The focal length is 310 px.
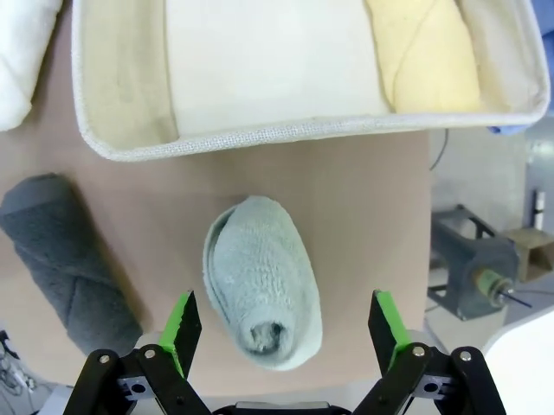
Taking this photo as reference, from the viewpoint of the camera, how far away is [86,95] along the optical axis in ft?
0.453

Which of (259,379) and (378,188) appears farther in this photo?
(259,379)

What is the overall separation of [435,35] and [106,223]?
0.346 metres

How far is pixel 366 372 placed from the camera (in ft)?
1.152

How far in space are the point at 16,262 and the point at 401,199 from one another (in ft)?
1.546

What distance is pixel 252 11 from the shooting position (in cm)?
24.6

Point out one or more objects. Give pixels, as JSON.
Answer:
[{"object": "grey-green cone towel", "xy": [255, 269]}]

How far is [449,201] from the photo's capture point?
1233mm

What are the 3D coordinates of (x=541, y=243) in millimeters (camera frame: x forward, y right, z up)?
(1076, 1208, -129)

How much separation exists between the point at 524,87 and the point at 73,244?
38.3 centimetres

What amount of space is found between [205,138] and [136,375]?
0.345 feet

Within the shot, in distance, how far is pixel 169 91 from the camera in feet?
0.852

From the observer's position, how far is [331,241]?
30.6 centimetres

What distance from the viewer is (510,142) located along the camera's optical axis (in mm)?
1185

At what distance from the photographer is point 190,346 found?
121 millimetres

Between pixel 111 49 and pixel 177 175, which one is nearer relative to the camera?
pixel 111 49

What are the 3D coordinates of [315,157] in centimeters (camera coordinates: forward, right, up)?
(28.6, 3.5, 5.3)

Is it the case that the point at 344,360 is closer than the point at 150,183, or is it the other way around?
the point at 150,183
